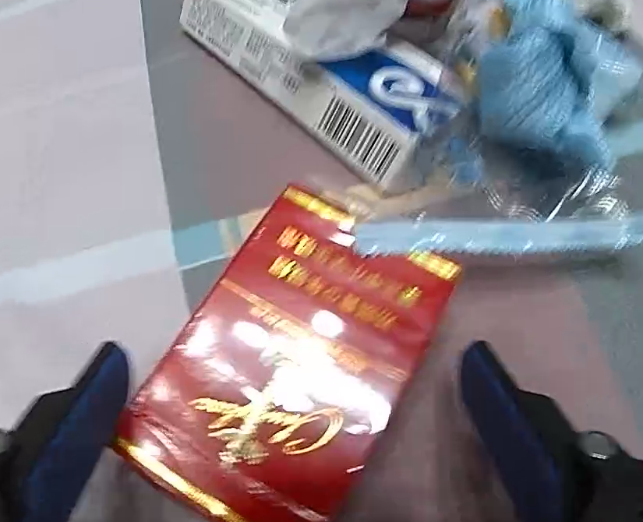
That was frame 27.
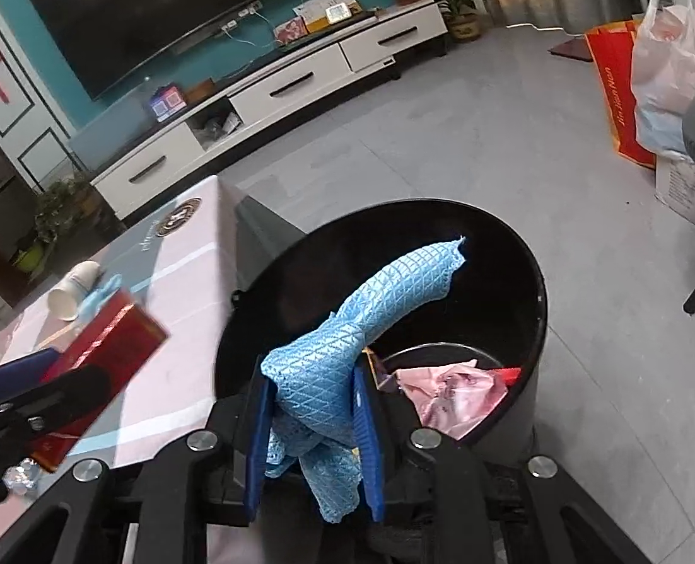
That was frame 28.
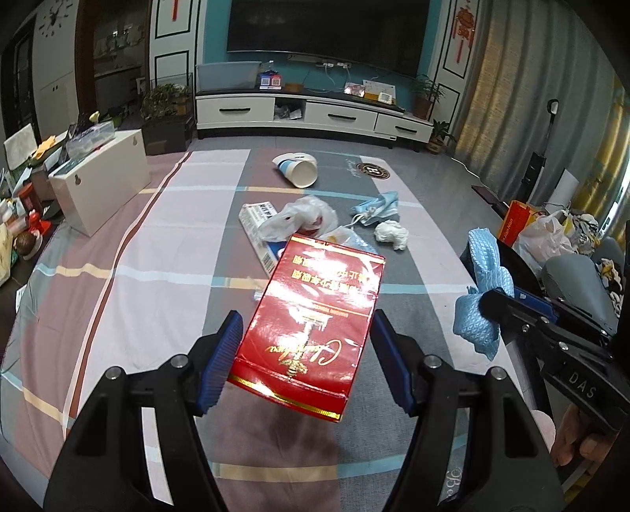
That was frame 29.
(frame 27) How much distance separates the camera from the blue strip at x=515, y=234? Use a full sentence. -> Relative to the camera, the blue strip at x=515, y=234 sits at a depth of 13 centimeters.
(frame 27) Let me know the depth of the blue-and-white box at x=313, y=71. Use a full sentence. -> The z-distance from the camera to the blue-and-white box at x=313, y=71 is 16 centimeters.
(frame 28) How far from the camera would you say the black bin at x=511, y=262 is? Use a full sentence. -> The camera sees the black bin at x=511, y=262 at a depth of 24 centimeters.
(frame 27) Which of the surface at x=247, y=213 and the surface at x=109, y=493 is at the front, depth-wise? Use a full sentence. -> In the comparison between the surface at x=247, y=213 and the surface at x=109, y=493, the closer to the camera is the surface at x=109, y=493.
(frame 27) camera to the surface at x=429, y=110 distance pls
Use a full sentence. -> From where the picture was taken, the surface at x=429, y=110 is about 16 centimeters away.
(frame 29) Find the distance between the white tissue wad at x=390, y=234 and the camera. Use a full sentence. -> The range from the camera to the white tissue wad at x=390, y=234 is 33 centimeters.
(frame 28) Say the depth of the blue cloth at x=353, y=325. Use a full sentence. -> Looking through the camera, the blue cloth at x=353, y=325 is about 13 centimeters away.
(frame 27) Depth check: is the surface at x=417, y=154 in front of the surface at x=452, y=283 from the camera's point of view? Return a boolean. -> false
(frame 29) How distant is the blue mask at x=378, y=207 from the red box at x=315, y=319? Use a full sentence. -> The straight-line distance between the red box at x=315, y=319 and the blue mask at x=378, y=207 is 29 centimeters.
